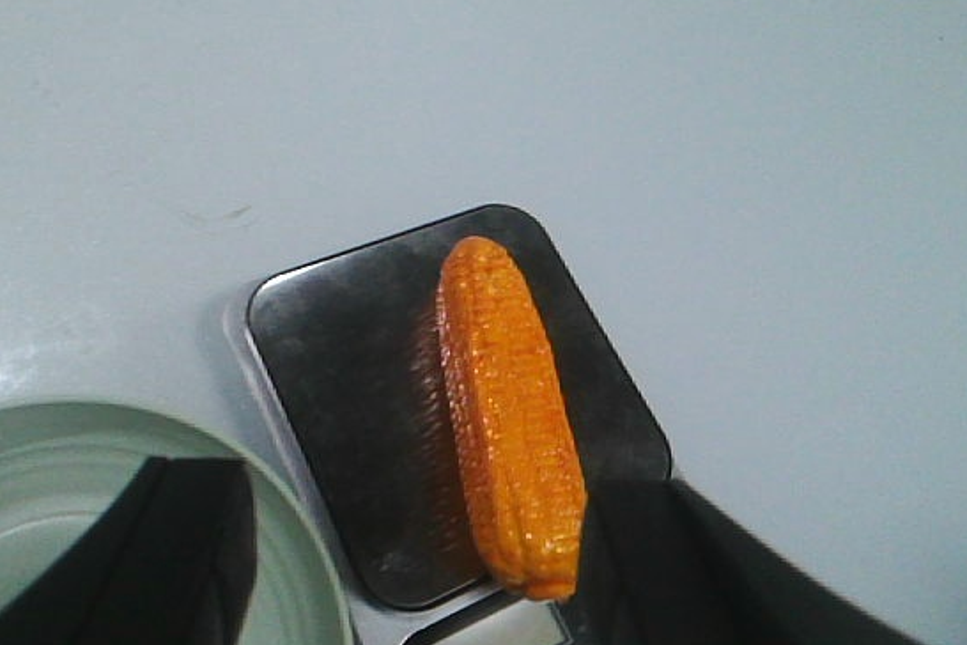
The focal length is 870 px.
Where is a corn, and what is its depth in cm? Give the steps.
Position in the image: (518, 458)
Edge pixels: (476, 235), (545, 597)
Span in pixels = sqrt((545 - 476)**2 + (597 - 235)**2) = 369 px
Real span ~ 13.4 cm
Depth = focal length * real span / span in pixels = 870 * 13.4 / 369 = 31.6 cm
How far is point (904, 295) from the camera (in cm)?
44.6
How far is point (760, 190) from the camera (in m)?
0.459
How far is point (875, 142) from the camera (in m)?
0.488
